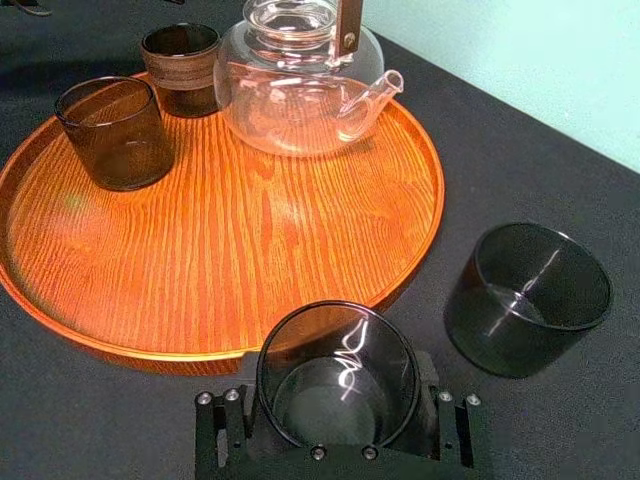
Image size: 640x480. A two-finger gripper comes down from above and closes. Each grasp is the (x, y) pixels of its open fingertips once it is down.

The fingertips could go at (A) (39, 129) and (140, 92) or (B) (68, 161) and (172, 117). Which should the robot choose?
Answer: B

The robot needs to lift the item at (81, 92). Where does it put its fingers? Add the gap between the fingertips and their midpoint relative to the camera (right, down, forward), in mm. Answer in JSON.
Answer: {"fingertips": [[58, 152], [177, 119]], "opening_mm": 87, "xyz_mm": [-153, -84, 296]}

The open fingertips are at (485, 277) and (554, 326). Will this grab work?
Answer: No

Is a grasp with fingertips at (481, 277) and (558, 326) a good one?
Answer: No

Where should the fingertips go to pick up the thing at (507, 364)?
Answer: [[449, 256], [599, 353]]

